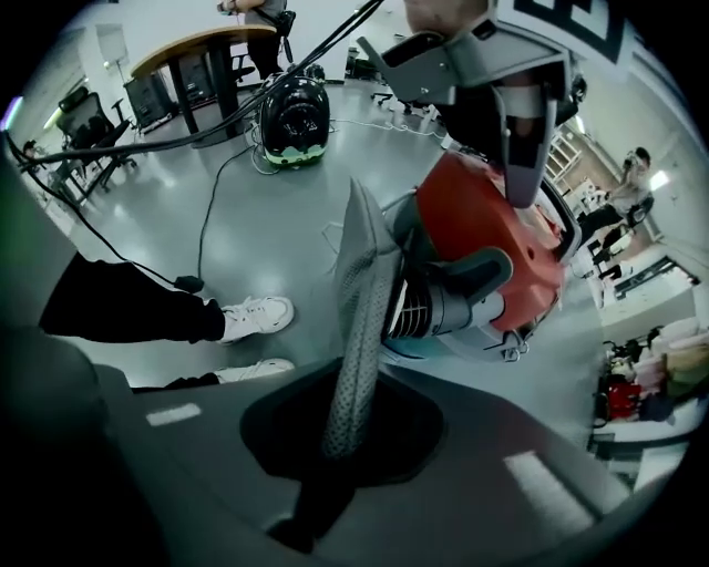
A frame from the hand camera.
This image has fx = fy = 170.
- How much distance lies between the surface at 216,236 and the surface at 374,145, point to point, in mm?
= 1049
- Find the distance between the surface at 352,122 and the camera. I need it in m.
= 1.055
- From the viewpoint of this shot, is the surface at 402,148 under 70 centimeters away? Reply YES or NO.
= NO
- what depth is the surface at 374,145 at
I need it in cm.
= 92.0
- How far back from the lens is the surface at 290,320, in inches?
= 16.9
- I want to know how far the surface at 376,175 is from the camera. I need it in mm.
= 777
